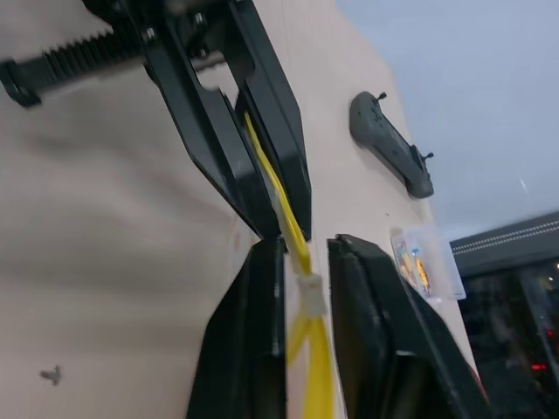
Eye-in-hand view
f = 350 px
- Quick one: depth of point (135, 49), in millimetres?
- 126 millimetres.
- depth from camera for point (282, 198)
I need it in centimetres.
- 11.4 centimetres.
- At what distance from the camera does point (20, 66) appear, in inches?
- 4.7 inches.
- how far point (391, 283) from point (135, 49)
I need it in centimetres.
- 12.1 centimetres.
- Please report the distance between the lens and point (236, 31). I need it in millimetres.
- 121 millimetres.
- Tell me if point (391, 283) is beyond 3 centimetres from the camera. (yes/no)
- Yes.
